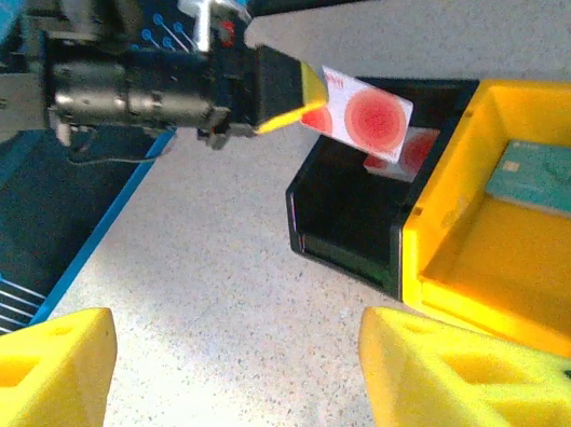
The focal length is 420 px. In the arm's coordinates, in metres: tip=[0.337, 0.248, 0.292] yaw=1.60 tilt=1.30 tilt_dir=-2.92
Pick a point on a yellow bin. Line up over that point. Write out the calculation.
Yellow bin: pixel (489, 262)
Going straight down, the gripper lands: below the image
Offset right in the image ≈ 0.050 m
Offset up in the image ≈ 0.139 m
Image right, in the arm's axes = (cos(yaw), sin(yaw)) = (cos(1.60), sin(1.60)) = (-0.029, 1.000)
Image up, in the arm's axes = (-sin(yaw), cos(yaw)) = (-1.000, -0.029)
Move = offset right * image right + offset up * image up = 0.050 * (-0.029, 1.000) + 0.139 * (-1.000, -0.029) = (-0.140, 0.046) m
New position = tip + move = (0.337, 0.248) + (-0.140, 0.046) = (0.197, 0.294) m
Distance to move = sqrt((-0.140)^2 + 0.046^2) = 0.147 m
Lined up already (within 0.02 m)? 0.147 >= 0.02, so no
